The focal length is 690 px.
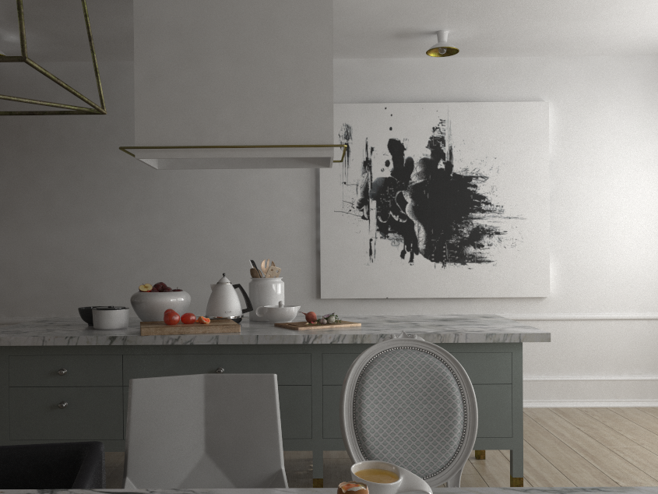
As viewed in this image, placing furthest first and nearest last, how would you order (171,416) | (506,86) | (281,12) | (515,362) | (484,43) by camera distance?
(506,86) > (484,43) > (281,12) > (515,362) > (171,416)

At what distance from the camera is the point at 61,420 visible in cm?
282

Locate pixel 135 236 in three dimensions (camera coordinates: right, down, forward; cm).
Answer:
(-133, -7, 469)

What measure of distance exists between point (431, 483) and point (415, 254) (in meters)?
2.99

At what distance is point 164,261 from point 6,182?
121 cm

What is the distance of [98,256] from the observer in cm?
468

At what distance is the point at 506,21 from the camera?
402 centimetres

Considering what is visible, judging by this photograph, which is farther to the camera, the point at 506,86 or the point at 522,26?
the point at 506,86

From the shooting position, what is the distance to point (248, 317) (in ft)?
11.6

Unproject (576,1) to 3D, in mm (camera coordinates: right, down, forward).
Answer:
(1314, -1300, 3731)

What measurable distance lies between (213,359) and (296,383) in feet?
1.17

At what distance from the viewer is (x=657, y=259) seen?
15.6 feet

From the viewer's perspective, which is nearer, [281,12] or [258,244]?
[281,12]

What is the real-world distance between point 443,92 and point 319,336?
2.57 m

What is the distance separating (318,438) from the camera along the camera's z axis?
9.31ft

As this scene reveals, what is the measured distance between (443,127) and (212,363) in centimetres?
258

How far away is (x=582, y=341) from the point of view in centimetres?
473

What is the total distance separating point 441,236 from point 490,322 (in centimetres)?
153

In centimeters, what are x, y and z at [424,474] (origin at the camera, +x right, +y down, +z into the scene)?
(24, 58, 176)

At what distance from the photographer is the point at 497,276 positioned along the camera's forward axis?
4687mm

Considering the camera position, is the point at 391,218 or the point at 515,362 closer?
the point at 515,362

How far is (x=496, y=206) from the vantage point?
4.69 metres

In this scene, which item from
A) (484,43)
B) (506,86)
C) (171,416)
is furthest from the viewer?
(506,86)
